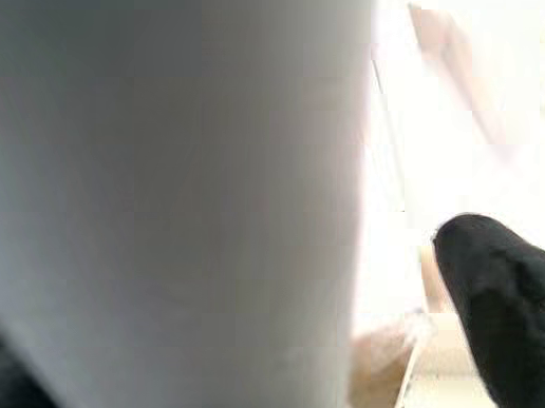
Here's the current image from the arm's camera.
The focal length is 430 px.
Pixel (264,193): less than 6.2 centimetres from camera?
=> yes
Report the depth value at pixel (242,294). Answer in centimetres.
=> It's 4.7 centimetres away.
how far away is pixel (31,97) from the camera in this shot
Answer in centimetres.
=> Close to 3.4 centimetres.
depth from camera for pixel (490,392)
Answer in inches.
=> It's roughly 2.8 inches from the lens.
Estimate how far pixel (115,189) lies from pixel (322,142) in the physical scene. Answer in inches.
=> 0.8 inches
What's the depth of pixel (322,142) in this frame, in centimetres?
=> It's about 4.5 centimetres away.
